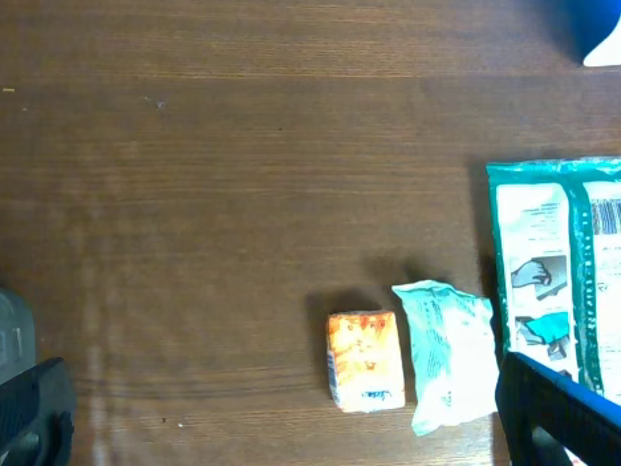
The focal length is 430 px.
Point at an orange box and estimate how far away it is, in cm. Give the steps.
Position in the image: (364, 353)
Edges: (361, 313), (369, 410)
Span in the image = √((369 − 361)² + (410 − 313)²) = 97 px
Physical span ≈ 7.7 cm
Distance from the camera = focal length × physical span / span in the image = 430 × 7.7 / 97 = 34.1 cm
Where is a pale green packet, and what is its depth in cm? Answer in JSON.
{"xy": [565, 201], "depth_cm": 36.3}
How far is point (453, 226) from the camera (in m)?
0.373
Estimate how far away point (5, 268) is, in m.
0.349
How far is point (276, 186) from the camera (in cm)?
36.7
